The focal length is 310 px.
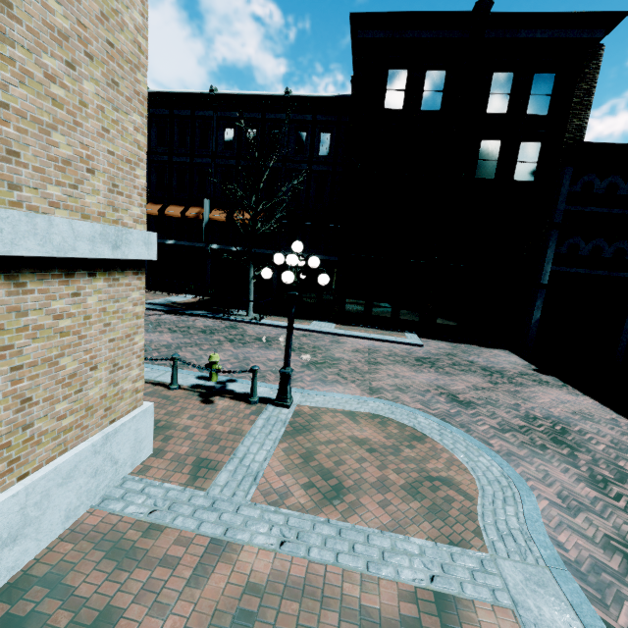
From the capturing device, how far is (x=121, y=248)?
395 cm

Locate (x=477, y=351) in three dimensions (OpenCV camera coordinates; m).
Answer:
(7.81, 1.81, 15.02)

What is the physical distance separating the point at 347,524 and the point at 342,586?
0.79 meters

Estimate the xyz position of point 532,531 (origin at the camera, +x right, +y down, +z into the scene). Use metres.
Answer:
(2.98, 2.97, 4.29)

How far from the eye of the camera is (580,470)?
6.11m

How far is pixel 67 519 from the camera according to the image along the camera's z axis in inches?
144

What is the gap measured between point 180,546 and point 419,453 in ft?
14.2

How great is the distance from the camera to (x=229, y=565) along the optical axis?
3.43 m

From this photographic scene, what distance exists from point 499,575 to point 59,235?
238 inches

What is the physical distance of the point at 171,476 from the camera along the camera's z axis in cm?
468

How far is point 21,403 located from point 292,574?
3.30m

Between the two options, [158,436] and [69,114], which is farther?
[158,436]

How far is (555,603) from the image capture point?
335 cm

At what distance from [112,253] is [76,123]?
4.50ft

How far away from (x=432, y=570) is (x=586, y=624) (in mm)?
1472

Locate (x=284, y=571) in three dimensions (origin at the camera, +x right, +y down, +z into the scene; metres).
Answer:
(-0.33, 2.82, 3.43)

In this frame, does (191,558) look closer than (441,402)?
Yes

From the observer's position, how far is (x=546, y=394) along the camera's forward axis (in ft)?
33.1

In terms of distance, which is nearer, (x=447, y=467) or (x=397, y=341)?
(x=447, y=467)

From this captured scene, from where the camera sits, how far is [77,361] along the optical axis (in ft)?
12.0

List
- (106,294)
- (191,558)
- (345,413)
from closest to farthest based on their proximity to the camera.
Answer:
(191,558)
(106,294)
(345,413)

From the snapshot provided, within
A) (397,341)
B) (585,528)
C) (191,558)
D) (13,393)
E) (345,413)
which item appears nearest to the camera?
(13,393)

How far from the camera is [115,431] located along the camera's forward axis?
14.0 ft
